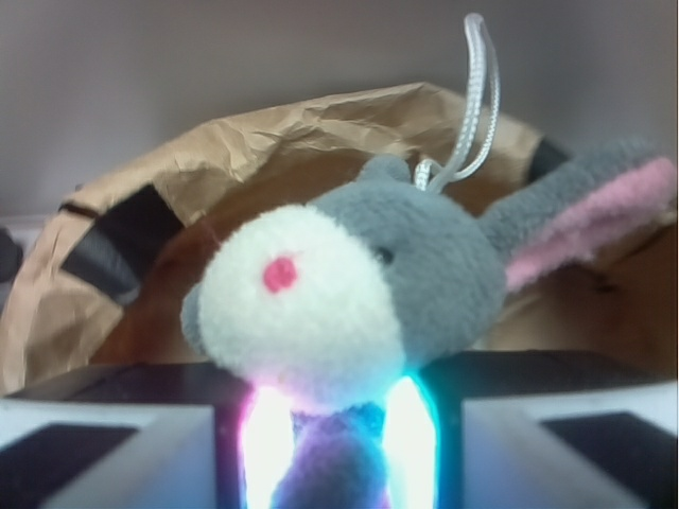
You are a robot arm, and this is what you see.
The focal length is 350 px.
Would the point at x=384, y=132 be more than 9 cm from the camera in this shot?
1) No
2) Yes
2) Yes

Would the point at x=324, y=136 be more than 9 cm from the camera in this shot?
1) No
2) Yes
2) Yes

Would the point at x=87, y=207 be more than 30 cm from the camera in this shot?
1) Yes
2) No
2) No

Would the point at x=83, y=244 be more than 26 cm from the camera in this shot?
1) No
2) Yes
1) No

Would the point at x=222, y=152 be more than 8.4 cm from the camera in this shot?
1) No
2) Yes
2) Yes

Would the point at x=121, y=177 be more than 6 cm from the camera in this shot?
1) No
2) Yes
2) Yes

